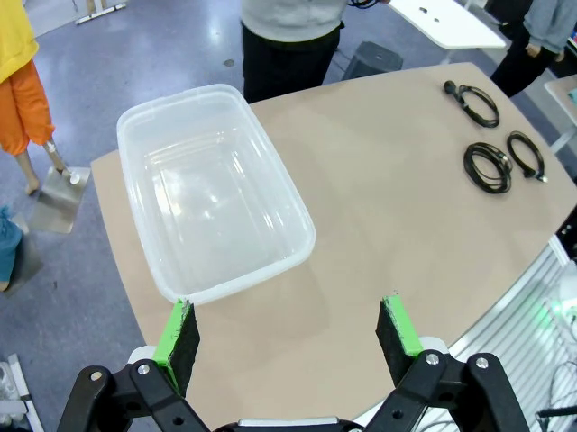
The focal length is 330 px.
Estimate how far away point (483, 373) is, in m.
0.084
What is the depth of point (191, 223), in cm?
50.6
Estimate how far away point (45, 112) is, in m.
1.086
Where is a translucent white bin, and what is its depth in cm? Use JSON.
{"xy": [223, 220], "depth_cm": 51.7}
